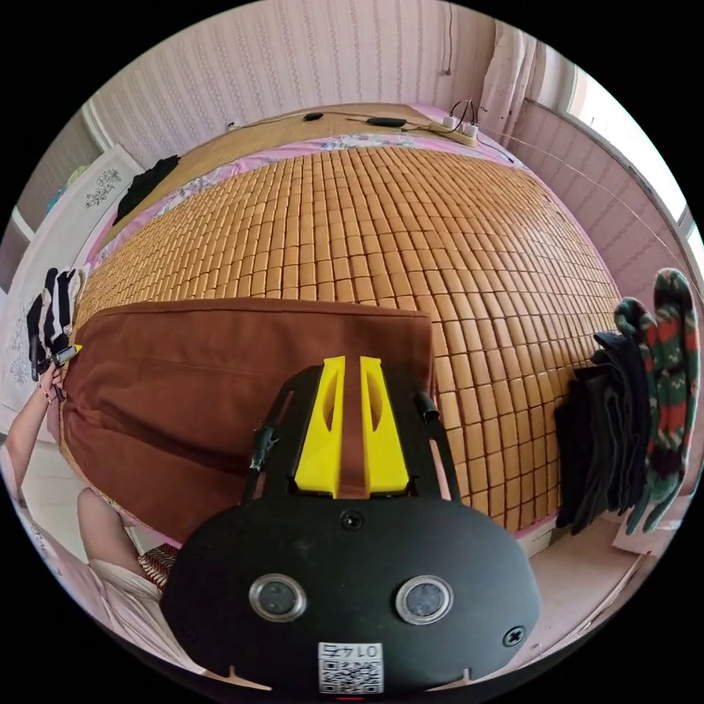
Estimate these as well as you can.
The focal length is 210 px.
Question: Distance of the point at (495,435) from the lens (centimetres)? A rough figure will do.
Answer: 21

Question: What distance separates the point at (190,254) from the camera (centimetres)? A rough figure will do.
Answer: 33

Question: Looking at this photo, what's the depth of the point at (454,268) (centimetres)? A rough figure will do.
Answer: 27

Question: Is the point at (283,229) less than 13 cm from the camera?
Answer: Nope

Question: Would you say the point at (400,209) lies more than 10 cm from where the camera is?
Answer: Yep

